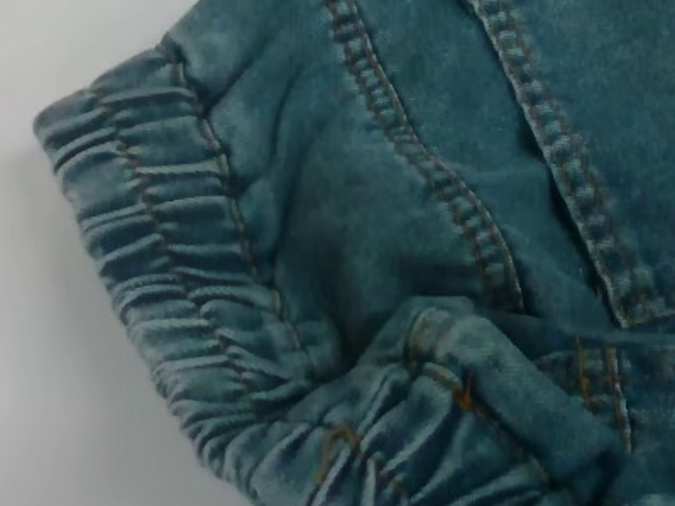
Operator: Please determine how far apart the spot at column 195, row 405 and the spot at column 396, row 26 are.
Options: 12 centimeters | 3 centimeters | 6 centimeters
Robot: 12 centimeters
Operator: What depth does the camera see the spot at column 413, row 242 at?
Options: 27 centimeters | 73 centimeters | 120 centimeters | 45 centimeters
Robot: 27 centimeters
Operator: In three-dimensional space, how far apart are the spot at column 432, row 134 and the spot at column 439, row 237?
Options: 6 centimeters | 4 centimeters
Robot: 4 centimeters
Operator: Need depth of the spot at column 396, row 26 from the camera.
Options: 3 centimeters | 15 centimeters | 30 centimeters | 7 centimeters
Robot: 30 centimeters
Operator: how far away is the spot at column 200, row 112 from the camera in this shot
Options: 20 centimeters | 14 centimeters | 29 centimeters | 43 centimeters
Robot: 29 centimeters
